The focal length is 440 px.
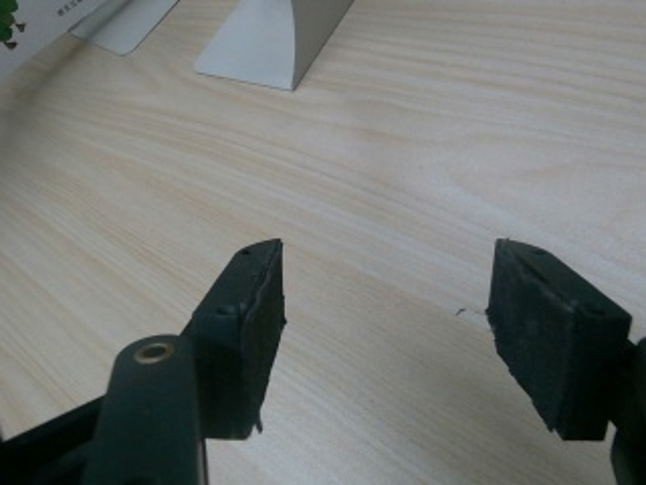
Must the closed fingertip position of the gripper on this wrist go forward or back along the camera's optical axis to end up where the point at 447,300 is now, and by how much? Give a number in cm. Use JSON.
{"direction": "forward", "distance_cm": 4.9}

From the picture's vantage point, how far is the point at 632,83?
17.0cm

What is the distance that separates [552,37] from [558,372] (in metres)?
0.18

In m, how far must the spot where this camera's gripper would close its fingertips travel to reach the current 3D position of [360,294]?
0.06

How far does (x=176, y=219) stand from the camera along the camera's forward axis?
0.23 meters

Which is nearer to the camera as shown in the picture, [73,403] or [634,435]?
[634,435]

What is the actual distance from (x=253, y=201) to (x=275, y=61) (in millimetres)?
92

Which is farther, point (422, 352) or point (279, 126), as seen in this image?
point (279, 126)

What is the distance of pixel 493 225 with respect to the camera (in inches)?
6.53

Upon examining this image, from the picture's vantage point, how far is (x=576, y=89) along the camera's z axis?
0.583ft

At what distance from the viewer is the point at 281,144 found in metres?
0.22

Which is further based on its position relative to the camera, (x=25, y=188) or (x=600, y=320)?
(x=25, y=188)

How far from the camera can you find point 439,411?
0.14m

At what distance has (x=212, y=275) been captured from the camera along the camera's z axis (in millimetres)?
204

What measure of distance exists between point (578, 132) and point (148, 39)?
28.4cm

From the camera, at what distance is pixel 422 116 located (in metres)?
0.20

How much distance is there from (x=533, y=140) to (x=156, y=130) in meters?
0.21

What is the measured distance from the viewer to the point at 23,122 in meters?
0.33

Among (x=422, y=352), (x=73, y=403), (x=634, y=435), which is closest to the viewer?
(x=634, y=435)

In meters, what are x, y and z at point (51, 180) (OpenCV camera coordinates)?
(-0.168, -0.038, 0.281)

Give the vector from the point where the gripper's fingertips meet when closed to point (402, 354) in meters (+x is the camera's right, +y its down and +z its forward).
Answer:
(0.014, 0.034, 0.046)

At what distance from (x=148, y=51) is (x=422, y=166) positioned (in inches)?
8.81

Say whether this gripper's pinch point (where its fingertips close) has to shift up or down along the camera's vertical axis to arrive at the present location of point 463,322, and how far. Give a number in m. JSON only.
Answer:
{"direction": "down", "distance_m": 0.022}

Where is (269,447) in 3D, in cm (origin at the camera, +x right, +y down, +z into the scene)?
(-1.9, 7.5, 16.1)

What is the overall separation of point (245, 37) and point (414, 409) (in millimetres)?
236

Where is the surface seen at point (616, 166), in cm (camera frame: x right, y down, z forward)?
(11.1, -2.9, 15.8)

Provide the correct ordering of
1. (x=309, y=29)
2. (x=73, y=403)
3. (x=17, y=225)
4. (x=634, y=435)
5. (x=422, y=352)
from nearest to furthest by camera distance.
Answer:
(x=634, y=435) < (x=422, y=352) < (x=73, y=403) < (x=309, y=29) < (x=17, y=225)
